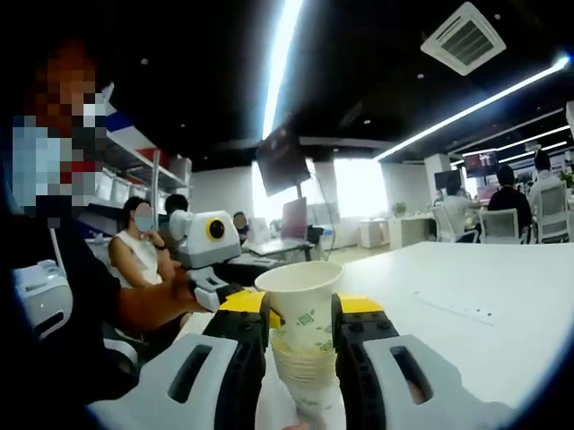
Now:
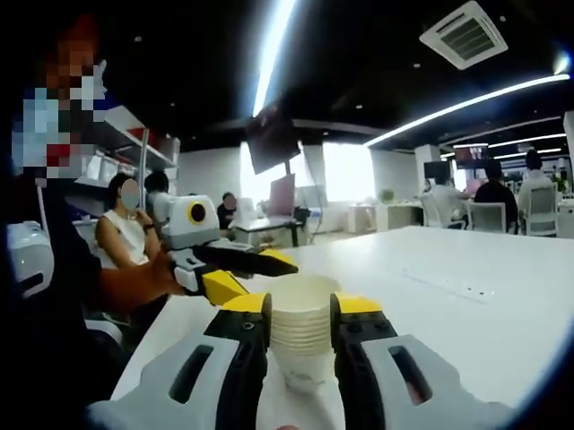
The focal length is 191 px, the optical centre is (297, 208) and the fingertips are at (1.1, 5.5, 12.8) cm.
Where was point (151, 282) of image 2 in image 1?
[169, 302]
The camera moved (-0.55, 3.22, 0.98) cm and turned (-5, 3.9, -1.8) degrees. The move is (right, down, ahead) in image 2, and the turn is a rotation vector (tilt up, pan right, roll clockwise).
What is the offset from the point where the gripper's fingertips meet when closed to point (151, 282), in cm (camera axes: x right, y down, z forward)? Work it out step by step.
Match in image 1: (169, 302)
Lens distortion: too large to triangulate
Estimated depth ≈ 21.6 cm
Right of the camera ≈ -23.1 cm
Down from the camera ≈ 11.7 cm
From the fingertips = (right, down, depth) − fingertips = (-23.1, 11.7, 21.6) − (1.1, 5.5, 12.8) = (-24.2, 6.2, 8.8) cm
Would closing now pinch that exact spot? no
